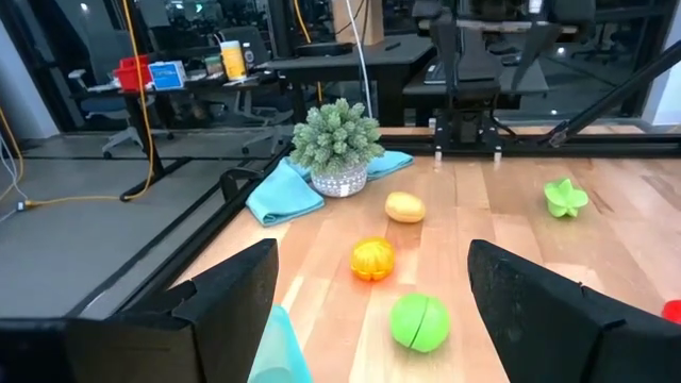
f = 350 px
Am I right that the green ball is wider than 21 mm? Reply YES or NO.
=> YES
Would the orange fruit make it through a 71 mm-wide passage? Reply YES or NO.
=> YES
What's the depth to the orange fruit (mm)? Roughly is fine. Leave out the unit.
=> 377
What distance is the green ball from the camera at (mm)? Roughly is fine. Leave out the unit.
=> 288
